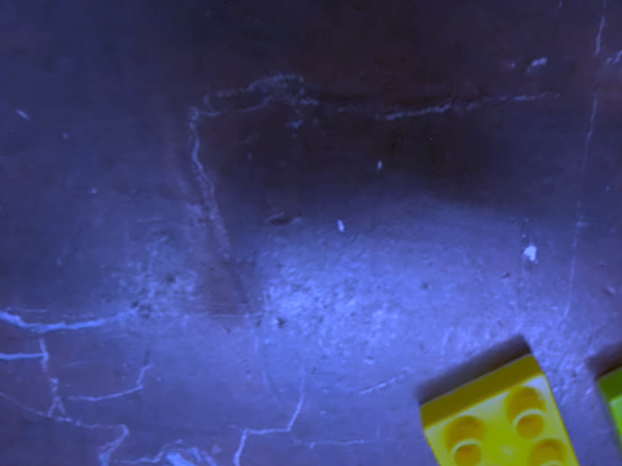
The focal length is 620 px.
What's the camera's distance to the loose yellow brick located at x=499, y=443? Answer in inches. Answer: 6
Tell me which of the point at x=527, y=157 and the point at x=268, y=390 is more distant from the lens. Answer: point at x=268, y=390
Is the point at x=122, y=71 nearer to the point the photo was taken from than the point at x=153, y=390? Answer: yes
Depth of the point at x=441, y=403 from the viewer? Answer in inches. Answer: 6
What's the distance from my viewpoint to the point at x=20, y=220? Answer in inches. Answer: 6
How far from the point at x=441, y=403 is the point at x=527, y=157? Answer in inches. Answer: 2
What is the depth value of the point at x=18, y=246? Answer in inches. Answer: 6
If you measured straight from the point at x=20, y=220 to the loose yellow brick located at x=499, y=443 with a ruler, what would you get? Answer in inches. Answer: 4
